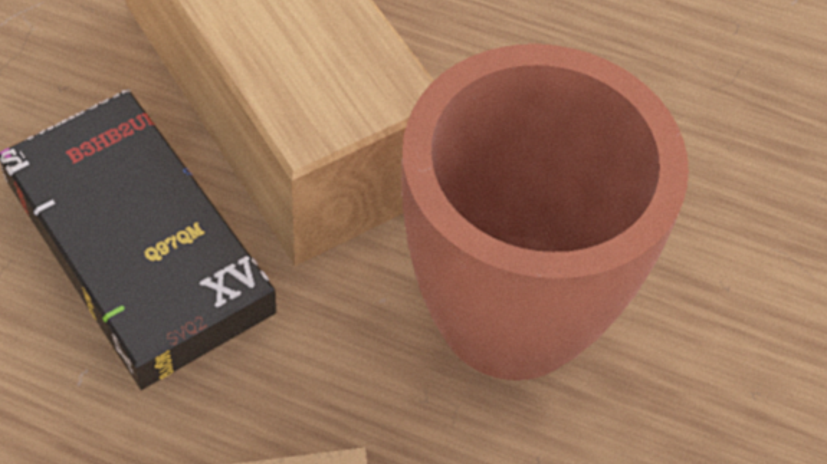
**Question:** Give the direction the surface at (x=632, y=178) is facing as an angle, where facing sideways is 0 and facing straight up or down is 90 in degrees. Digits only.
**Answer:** 5

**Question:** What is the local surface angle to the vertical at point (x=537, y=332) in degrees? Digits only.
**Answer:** 7

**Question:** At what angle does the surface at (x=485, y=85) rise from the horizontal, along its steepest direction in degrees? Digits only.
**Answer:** 89

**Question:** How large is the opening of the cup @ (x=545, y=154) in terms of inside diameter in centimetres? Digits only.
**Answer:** 3.9

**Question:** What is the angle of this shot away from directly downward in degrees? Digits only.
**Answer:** 32

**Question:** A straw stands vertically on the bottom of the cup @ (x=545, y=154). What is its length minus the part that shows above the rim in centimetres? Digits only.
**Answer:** 4.8

